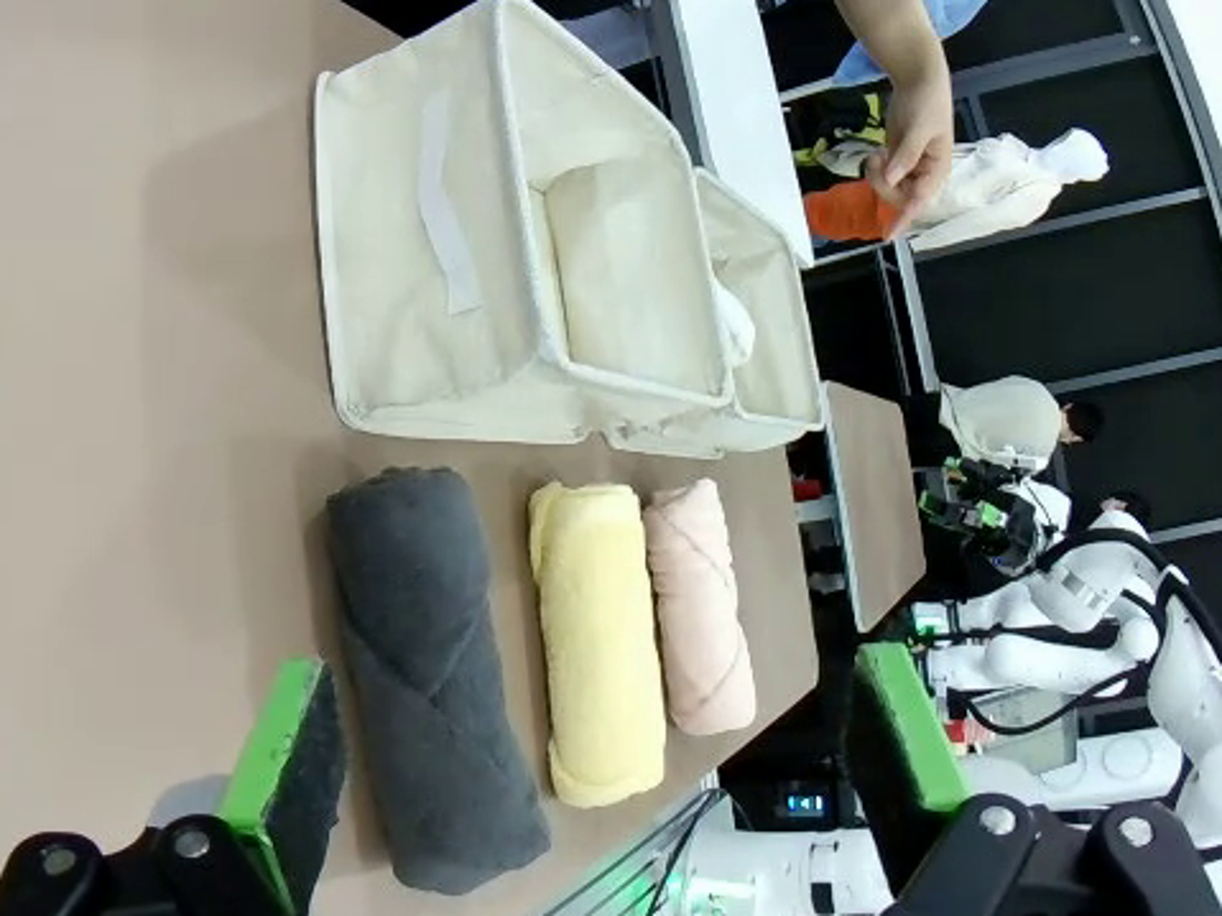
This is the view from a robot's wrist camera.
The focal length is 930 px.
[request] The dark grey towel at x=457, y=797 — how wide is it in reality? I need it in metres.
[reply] around 0.072 meters
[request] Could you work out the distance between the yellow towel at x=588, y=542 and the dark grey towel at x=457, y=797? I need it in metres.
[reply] around 0.220 meters
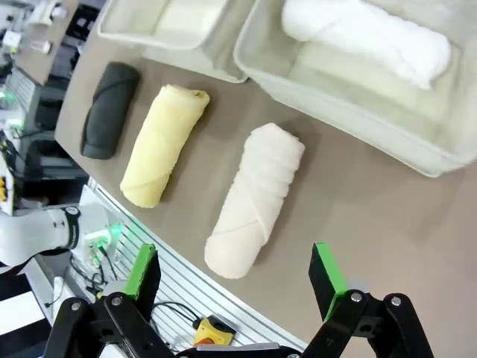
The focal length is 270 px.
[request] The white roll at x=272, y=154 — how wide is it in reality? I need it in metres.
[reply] around 0.071 meters
